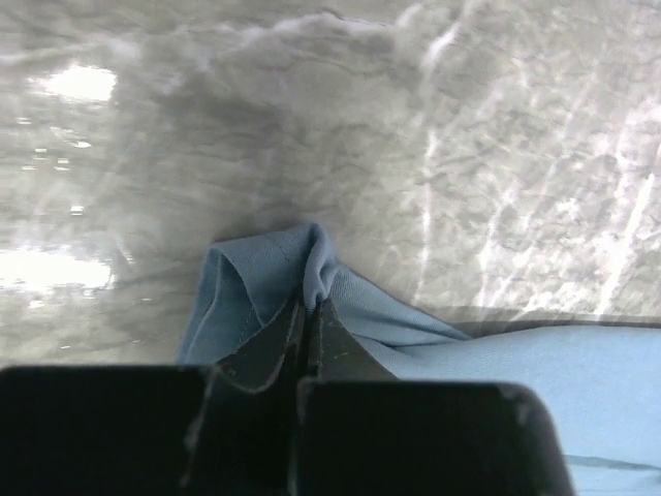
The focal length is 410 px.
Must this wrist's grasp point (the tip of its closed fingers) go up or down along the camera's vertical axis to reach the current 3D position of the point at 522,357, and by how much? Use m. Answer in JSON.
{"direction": "down", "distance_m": 0.035}

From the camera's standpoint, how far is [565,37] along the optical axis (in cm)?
15.8

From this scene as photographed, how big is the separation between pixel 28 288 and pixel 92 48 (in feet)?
0.243

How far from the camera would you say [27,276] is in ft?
0.400

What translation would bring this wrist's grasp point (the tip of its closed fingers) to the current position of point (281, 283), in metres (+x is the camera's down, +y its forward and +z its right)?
(-0.006, -0.003, -0.011)

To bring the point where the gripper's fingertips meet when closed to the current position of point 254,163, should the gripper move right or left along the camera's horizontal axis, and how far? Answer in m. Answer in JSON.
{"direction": "left", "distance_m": 0.019}

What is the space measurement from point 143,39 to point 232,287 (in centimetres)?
8.1

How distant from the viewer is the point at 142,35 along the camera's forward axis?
11.2 centimetres

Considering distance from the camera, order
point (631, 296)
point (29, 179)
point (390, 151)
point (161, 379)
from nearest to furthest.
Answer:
point (161, 379) < point (29, 179) < point (390, 151) < point (631, 296)

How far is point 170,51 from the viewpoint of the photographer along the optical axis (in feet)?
0.380

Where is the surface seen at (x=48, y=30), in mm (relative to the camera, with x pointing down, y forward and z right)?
(-58, 105, -74)

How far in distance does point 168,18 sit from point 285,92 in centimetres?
3.9

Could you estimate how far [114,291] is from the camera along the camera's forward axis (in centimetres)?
13.2

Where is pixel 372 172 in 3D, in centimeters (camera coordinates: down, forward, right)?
(-2.9, 14.9, 1.6)

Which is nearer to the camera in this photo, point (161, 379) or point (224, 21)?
point (161, 379)

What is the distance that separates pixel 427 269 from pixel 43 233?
137 millimetres

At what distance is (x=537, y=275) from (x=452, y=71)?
0.350ft

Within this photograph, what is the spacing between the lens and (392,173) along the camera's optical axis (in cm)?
15.2

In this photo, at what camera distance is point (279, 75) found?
128mm

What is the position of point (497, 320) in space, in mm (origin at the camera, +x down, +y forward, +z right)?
(34, 195, 82)

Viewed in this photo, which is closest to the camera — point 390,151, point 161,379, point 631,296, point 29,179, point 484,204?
point 161,379

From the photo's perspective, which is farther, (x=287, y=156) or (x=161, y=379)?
(x=287, y=156)

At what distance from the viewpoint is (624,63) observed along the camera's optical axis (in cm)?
17.2

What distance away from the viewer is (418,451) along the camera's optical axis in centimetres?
2.9

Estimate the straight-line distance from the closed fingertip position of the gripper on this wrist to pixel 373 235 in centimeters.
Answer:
3.4

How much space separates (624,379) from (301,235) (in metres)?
0.215

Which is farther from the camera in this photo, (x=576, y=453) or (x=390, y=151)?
(x=576, y=453)
